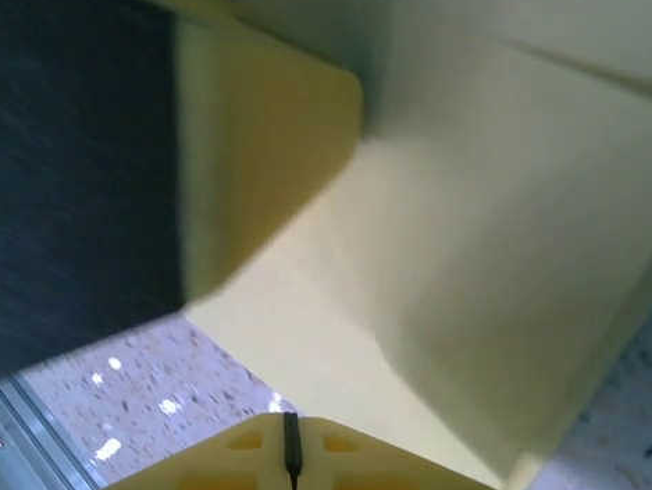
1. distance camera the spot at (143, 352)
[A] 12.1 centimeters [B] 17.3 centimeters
B
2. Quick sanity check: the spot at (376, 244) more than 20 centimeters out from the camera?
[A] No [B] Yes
A
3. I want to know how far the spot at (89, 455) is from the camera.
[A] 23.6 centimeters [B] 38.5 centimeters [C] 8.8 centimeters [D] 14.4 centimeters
A
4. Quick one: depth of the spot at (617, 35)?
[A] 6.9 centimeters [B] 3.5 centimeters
A
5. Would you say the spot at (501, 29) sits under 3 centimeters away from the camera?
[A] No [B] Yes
A
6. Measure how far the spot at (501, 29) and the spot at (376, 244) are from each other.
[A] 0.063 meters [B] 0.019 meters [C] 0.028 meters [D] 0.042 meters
D
